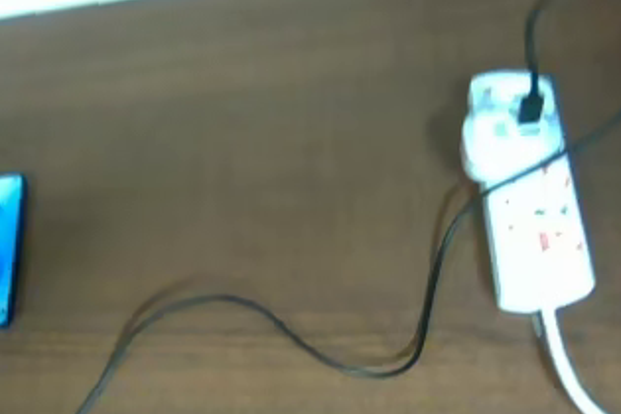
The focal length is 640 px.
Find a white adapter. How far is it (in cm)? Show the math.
Location: (537, 241)
Endpoints: (486, 198), (572, 179)
Size in pixels = √((572 − 486)² + (198 − 179)²) = 88 px
Actual size ≈ 6.7 cm
Distance from the camera = focal length × actual size / size in pixels = 640 × 6.7 / 88 = 48.7 cm
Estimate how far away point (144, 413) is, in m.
0.51
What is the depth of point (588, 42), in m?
0.58
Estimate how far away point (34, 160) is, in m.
0.65
